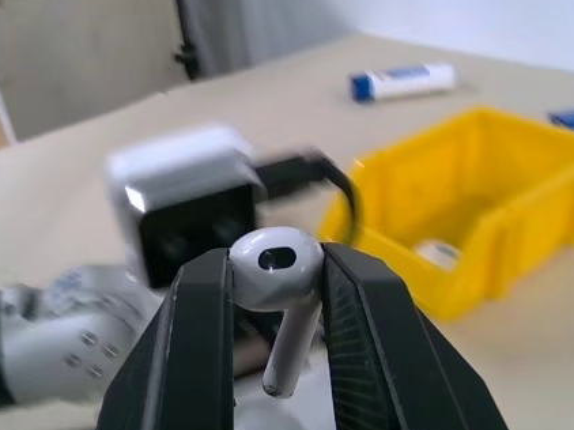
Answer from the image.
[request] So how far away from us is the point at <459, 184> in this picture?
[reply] Approximately 47.6cm.
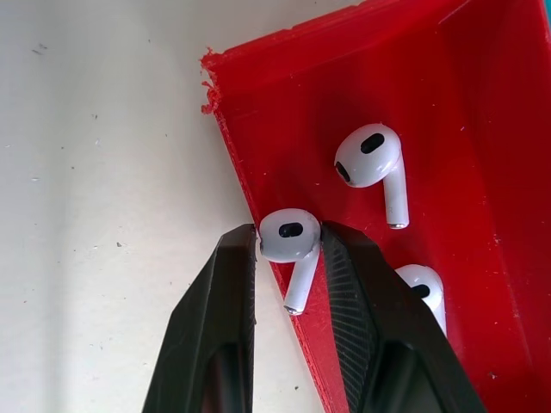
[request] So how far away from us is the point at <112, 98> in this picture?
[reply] Approximately 11.0cm.
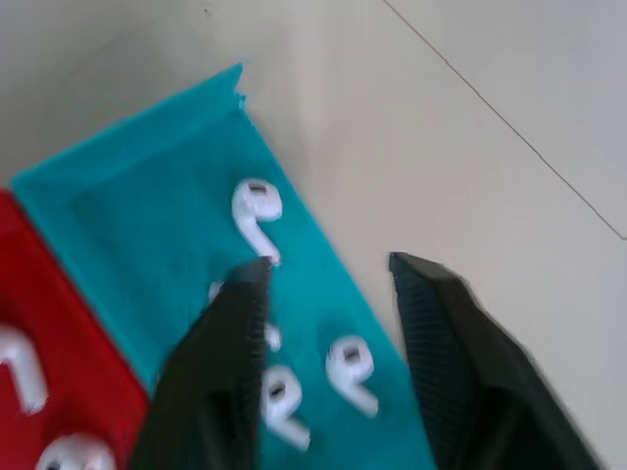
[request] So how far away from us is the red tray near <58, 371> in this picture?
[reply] Approximately 14.9cm.
